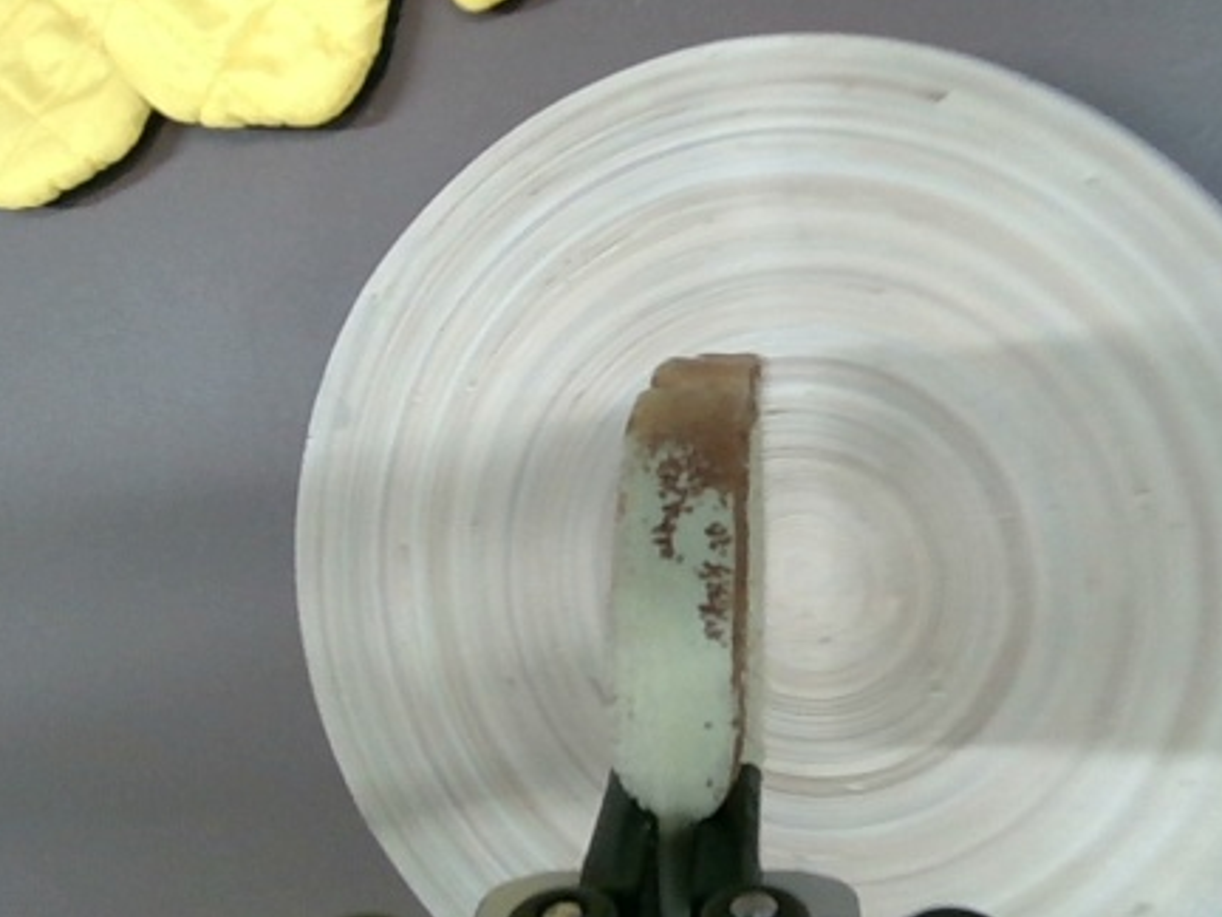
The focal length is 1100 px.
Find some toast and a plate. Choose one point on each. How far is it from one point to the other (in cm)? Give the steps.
Toast: pixel (685, 621), depth ≈ 13.7 cm
Plate: pixel (1062, 592), depth ≈ 31.2 cm
Gap in the image plane ≈ 9.9 cm
Depth gap = 31.2 - 13.7 = 17.5 cm
Total distance = √(gap in the image plane² + depth gap²) = √(9.9² + 17.5²) = 20.1 cm
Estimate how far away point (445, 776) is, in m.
0.337
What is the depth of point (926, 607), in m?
0.325
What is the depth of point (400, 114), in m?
0.357
